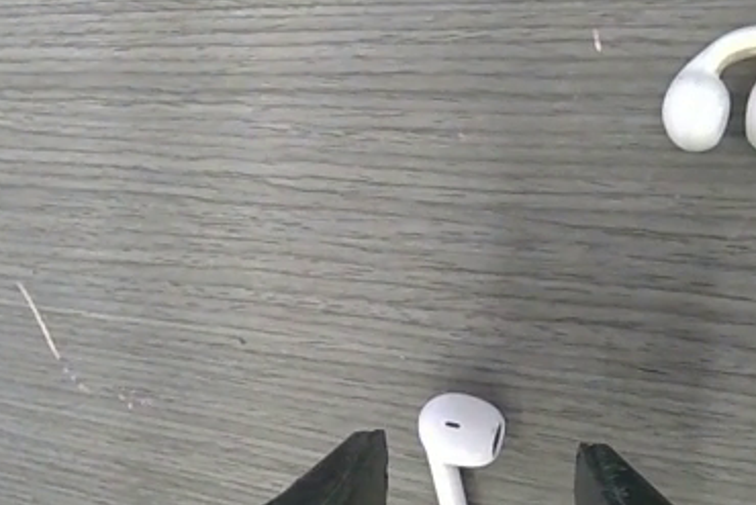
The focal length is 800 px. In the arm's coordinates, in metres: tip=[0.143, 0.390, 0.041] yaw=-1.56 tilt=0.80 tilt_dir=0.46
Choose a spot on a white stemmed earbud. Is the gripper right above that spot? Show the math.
White stemmed earbud: pixel (460, 426)
Going straight down, the gripper lands at: (528, 439)
Error right in the image ≈ -0.010 m
Error up in the image ≈ 0.004 m
Image right, in the arm's axes = (cos(yaw), sin(yaw)) = (cos(-1.56), sin(-1.56)) = (0.011, -1.000)
Image up, in the arm's axes = (-sin(yaw), cos(yaw)) = (1.000, 0.011)
Move = error right · image right + error up · image up = -0.010 · (0.011, -1.000) + 0.004 · (1.000, 0.011) = (0.004, 0.010) m
Target = tip + move = (0.143, 0.390) + (0.004, 0.010) = (0.147, 0.400) m
Distance to move = √(0.004² + 0.010²) = 0.011 m
Lined up (within 0.02 m)? 0.011 < 0.02, so yes
